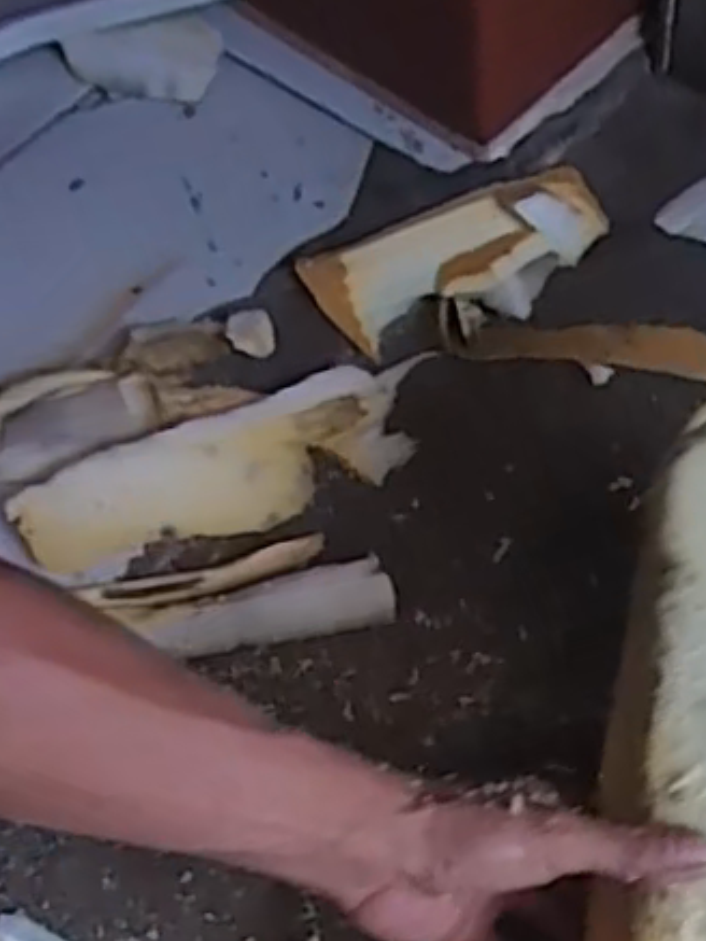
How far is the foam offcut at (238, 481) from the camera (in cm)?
71.7
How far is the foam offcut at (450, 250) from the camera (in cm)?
79.4
